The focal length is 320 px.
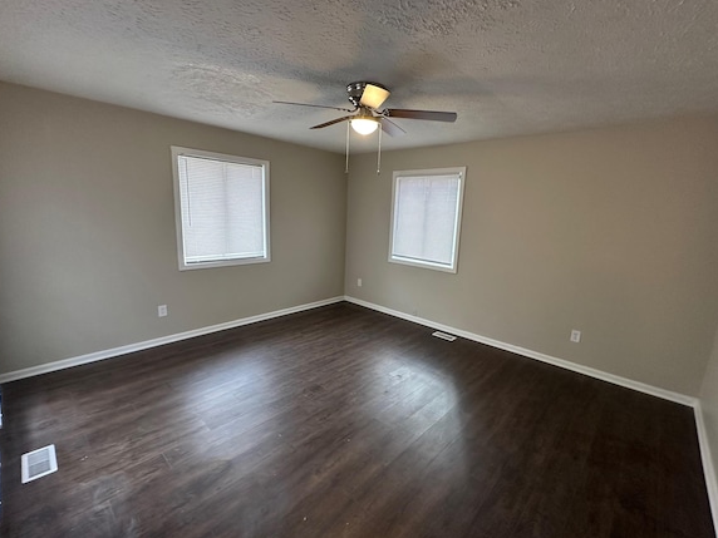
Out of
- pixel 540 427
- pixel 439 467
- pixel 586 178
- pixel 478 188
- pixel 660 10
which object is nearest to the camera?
pixel 660 10

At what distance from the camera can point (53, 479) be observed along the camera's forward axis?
6.06ft

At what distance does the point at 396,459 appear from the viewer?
201 centimetres

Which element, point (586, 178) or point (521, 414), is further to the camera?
point (586, 178)

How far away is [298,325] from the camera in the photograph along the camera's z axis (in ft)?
14.3

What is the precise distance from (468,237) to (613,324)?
67.1 inches

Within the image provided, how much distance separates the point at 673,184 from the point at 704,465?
2.11m

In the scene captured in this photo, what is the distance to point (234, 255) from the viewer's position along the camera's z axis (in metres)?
4.13

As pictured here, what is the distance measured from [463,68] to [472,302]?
8.99 ft

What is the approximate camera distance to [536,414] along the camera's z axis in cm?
249

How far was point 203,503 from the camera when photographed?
170cm

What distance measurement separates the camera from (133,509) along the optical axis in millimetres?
1668

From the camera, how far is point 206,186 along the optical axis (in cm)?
375

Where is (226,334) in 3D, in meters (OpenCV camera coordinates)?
(-1.61, 0.81, 3.98)

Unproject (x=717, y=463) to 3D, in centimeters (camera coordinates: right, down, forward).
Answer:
(218, 118, 182)

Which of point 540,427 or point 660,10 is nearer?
point 660,10

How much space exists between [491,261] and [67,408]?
413cm

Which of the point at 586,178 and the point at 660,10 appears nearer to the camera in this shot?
the point at 660,10

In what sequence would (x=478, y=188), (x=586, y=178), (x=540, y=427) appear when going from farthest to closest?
1. (x=478, y=188)
2. (x=586, y=178)
3. (x=540, y=427)

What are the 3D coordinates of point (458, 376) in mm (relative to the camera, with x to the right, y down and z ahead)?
(987, 1061, 3069)

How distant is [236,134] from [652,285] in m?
4.56

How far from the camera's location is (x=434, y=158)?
411 centimetres

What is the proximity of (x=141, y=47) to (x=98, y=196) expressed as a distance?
1.74 m
